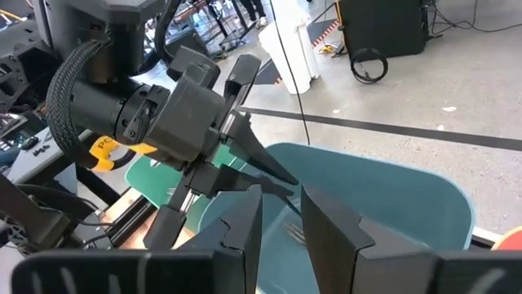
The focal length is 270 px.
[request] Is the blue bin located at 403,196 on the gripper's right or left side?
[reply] right
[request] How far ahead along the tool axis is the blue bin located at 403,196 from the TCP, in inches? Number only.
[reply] 6.6
